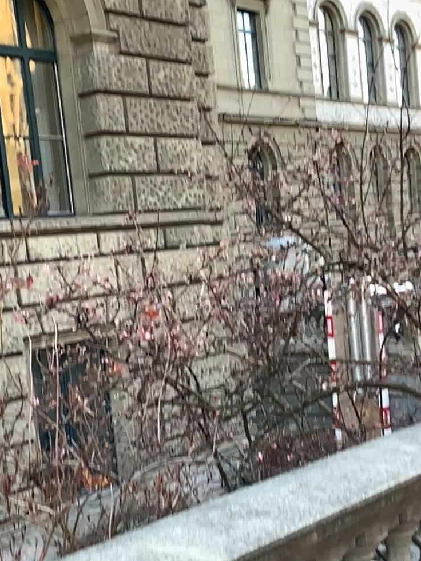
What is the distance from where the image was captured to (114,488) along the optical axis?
2.47 metres

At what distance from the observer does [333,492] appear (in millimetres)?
2390

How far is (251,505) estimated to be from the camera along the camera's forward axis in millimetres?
2281

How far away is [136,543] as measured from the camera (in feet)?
6.60

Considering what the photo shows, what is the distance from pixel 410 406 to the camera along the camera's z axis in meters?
4.48

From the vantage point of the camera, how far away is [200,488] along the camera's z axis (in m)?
2.78
